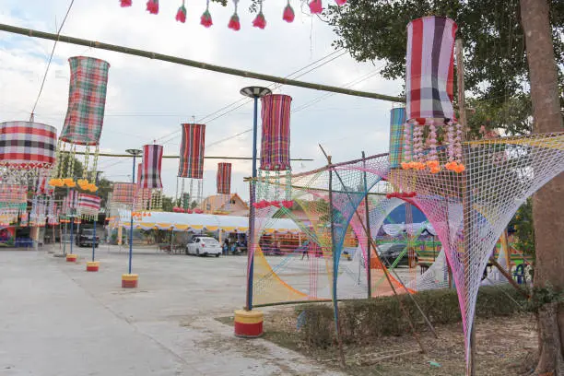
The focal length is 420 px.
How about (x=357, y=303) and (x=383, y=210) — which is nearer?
(x=357, y=303)

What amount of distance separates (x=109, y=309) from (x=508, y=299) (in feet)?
28.5

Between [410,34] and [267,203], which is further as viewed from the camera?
[267,203]

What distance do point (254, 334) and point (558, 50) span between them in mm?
7302

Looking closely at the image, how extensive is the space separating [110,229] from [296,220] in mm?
36227

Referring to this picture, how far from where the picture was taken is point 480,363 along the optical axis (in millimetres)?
5664

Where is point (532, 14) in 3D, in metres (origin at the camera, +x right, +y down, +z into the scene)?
(3.14, -2.18, 5.28)

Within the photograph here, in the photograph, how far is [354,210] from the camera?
20.3 ft

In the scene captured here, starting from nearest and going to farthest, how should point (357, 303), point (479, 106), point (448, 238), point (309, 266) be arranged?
point (448, 238)
point (357, 303)
point (479, 106)
point (309, 266)

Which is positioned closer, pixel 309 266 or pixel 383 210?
pixel 383 210

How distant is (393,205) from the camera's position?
10.5 meters

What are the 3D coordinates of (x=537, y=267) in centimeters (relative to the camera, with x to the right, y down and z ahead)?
(309, 96, 509)

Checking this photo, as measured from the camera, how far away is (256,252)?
8.34 metres

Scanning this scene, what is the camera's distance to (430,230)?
52.0ft

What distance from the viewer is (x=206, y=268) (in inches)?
797

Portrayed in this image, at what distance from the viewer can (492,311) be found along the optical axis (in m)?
9.09

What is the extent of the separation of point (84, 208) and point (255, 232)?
16.4m

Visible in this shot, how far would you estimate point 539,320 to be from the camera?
4926 mm

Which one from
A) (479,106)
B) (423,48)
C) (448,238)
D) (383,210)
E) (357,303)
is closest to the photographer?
(423,48)

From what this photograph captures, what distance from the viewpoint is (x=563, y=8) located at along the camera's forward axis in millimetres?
6773

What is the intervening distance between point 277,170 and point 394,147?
2235 millimetres

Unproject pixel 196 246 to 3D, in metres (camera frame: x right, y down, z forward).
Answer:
(-5.97, 4.10, 29.47)

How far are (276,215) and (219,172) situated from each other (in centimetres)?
650
